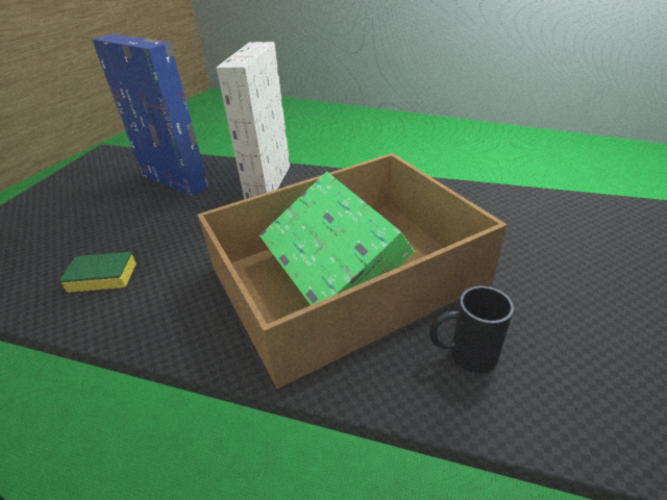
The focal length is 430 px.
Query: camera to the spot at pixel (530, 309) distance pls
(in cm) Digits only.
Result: 67.5
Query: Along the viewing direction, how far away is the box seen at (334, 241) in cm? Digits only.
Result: 65.9
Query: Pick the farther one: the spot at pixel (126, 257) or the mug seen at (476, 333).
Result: spot at pixel (126, 257)
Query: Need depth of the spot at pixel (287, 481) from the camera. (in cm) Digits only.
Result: 135.0
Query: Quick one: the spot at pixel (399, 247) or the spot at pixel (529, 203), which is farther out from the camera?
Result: spot at pixel (529, 203)
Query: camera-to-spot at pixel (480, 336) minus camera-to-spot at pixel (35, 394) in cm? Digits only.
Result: -111.0
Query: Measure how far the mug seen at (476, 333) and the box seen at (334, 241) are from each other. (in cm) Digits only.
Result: 24.6
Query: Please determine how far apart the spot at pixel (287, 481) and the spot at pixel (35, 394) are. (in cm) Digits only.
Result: 106.3
